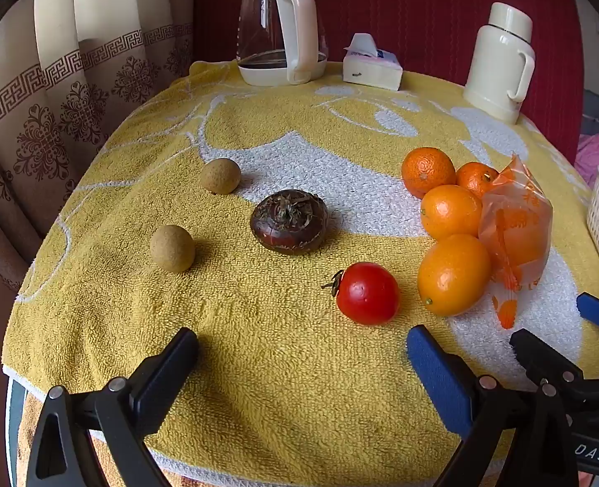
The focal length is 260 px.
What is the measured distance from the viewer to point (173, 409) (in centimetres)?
8.2

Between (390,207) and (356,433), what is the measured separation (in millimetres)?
136

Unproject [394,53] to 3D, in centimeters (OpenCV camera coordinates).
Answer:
(32.6, -66.3, 65.9)

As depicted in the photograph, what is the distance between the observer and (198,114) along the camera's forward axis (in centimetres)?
25.8

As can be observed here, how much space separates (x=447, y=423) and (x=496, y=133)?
0.373m

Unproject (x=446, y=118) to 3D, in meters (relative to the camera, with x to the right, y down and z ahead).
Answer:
(0.188, -0.163, 0.262)

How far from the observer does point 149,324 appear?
0.108m

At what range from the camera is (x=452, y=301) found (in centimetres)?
9.5

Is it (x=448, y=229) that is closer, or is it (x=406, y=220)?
(x=448, y=229)

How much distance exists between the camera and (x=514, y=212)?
0.286 ft

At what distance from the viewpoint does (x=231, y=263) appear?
13.7 cm

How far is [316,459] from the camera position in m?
0.073

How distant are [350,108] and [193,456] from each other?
1.056 ft

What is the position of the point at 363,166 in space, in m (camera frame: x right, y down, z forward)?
(0.051, -0.062, 0.193)

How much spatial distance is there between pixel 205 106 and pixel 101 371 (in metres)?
0.298

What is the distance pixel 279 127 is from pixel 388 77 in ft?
0.749

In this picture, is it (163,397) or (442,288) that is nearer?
(163,397)

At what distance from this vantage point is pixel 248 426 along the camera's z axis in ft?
0.272

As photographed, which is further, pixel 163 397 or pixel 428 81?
pixel 428 81

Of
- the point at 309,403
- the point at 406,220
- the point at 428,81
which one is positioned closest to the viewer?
the point at 309,403

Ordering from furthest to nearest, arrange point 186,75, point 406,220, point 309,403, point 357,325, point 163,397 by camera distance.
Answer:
point 186,75 → point 406,220 → point 357,325 → point 309,403 → point 163,397

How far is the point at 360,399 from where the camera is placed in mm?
88

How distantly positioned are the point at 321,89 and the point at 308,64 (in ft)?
0.138
